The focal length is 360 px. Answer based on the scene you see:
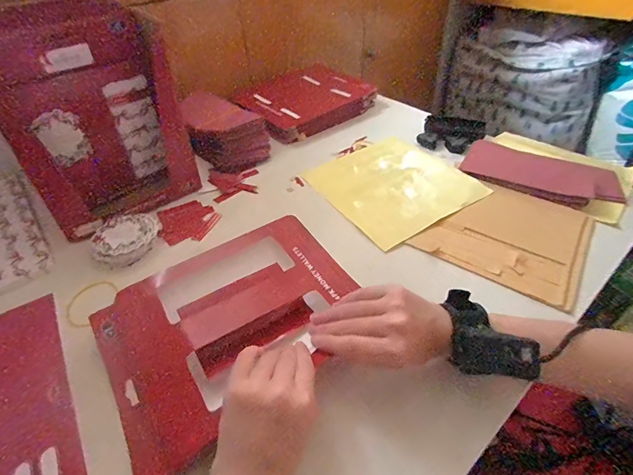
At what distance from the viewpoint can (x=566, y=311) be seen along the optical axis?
403 mm

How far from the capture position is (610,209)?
1.731 feet

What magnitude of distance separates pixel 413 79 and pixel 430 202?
1056mm

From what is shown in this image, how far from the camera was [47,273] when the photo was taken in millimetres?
442

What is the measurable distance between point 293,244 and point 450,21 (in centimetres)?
122.2

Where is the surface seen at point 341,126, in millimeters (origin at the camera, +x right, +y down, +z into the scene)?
(50, -224, 732)

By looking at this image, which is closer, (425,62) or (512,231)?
(512,231)

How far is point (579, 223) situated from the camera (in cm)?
50.7

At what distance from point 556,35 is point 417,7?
455mm

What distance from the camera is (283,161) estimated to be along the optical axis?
64.6cm

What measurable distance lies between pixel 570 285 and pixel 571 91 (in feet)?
3.425

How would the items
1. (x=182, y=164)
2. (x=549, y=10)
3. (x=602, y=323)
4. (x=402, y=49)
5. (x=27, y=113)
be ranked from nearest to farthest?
(x=27, y=113), (x=182, y=164), (x=602, y=323), (x=549, y=10), (x=402, y=49)

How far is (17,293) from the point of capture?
420 millimetres

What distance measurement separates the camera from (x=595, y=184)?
1.864 feet

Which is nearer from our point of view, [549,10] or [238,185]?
[238,185]

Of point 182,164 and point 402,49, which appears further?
point 402,49

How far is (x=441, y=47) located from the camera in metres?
1.321

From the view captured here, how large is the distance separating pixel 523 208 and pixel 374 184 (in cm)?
21.6

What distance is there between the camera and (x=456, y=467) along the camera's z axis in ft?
1.044

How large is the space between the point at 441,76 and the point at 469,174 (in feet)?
3.183

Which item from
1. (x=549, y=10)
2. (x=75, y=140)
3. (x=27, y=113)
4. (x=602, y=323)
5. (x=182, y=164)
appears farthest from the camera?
(x=549, y=10)

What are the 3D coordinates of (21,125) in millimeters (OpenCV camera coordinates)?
(-346, -131, 418)

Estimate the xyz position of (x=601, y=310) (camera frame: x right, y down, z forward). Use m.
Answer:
(0.545, 0.139, 0.707)
